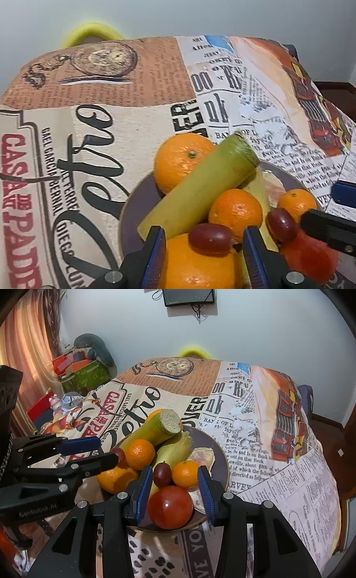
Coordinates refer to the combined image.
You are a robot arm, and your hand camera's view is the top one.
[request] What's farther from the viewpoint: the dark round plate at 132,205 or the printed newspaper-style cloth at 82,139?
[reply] Looks like the printed newspaper-style cloth.
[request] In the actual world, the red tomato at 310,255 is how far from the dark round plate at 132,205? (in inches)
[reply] About 6 in, straight-line.
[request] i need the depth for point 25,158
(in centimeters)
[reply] Its depth is about 27 cm.
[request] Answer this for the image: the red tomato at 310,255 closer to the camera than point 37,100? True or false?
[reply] True
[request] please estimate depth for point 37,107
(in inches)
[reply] The camera is 13 in from point 37,107.
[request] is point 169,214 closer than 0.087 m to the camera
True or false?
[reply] False
